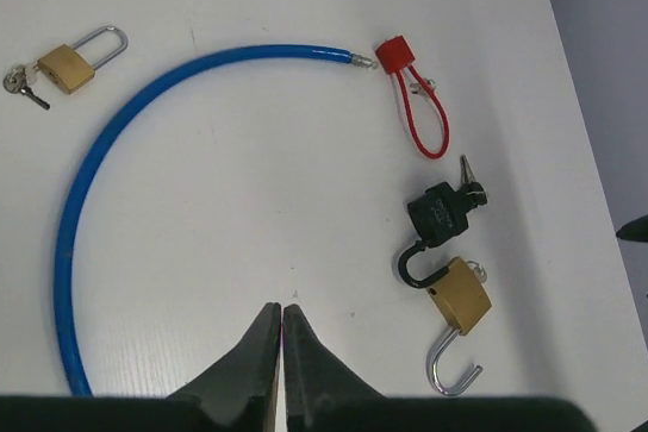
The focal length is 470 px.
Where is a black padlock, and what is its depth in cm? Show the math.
Position in the image: (437, 213)
Opposite edges: (409, 204), (460, 234)
Size in the image = sqrt((460 - 409)^2 + (234 - 204)^2) = 59 px
Actual size: about 6.2 cm
Depth = focal length * actual size / size in the image = 470 * 6.2 / 59 = 49.4 cm
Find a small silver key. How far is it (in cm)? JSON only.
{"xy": [14, 81], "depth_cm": 33.0}
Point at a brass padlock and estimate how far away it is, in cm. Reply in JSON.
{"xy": [62, 64], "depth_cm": 33.9}
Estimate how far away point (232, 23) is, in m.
0.428
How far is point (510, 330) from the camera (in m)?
0.523
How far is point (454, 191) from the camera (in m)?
0.522
